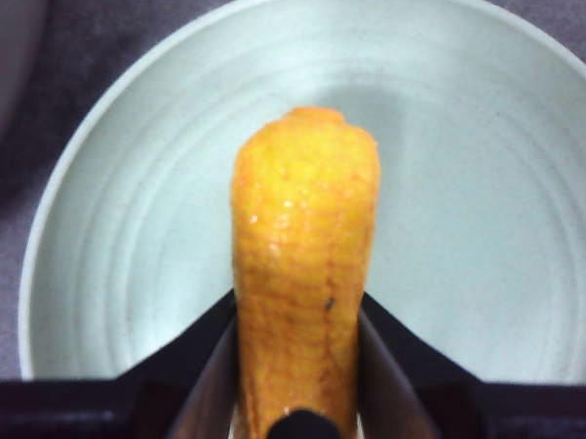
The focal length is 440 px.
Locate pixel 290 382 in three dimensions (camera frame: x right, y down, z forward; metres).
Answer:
(-0.001, 0.035, 0.096)

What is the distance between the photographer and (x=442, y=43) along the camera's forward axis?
143 mm

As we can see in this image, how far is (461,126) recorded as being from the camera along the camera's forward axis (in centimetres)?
15.3

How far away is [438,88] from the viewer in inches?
5.94

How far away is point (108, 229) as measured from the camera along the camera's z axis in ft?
0.467

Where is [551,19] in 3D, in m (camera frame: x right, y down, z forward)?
(0.097, -0.075, 0.163)

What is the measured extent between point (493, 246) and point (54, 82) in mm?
164

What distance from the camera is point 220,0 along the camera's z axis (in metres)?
0.157

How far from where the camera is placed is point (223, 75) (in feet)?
0.463

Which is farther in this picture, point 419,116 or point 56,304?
point 419,116

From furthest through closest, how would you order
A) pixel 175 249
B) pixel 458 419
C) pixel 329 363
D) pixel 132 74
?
pixel 175 249
pixel 132 74
pixel 329 363
pixel 458 419

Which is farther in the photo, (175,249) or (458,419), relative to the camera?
(175,249)

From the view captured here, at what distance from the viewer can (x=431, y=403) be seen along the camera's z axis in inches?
2.82

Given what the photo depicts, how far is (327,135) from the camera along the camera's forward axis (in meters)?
0.100

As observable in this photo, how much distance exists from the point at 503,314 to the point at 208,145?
4.65 inches

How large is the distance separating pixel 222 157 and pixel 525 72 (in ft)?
0.337

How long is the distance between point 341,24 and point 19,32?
0.305 feet

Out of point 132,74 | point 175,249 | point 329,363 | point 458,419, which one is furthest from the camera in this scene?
point 175,249

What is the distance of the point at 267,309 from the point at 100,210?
0.073 metres

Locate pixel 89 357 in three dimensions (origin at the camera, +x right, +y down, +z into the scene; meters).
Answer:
(-0.064, 0.044, 0.141)

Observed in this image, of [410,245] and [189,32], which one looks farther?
[410,245]

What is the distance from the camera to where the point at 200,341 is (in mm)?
95

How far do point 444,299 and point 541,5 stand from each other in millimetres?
116
